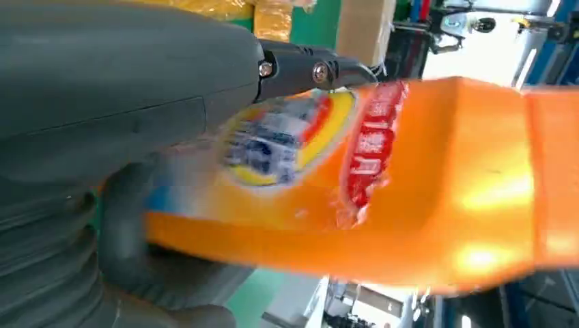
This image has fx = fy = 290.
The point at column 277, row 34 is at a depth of 527 millimetres.
